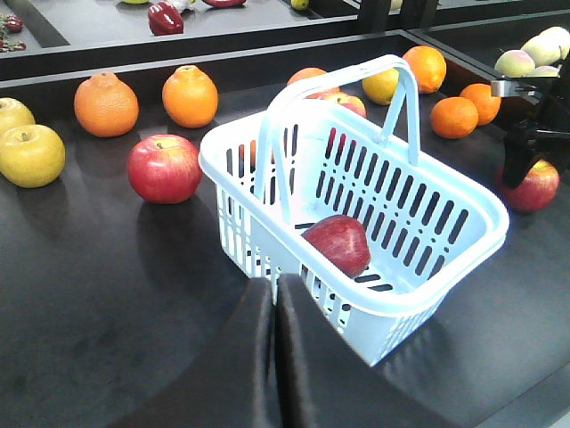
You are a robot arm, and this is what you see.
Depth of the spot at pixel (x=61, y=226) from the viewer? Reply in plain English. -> The spot at pixel (x=61, y=226) lies at roughly 548 millimetres from the camera.
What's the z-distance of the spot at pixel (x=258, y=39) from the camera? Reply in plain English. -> The spot at pixel (x=258, y=39) is at a depth of 949 millimetres.
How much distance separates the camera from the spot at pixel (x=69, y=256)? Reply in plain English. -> Relative to the camera, the spot at pixel (x=69, y=256) sits at a depth of 512 millimetres.
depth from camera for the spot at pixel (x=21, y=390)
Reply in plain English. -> In camera coordinates, the spot at pixel (x=21, y=390) has a depth of 389 millimetres.
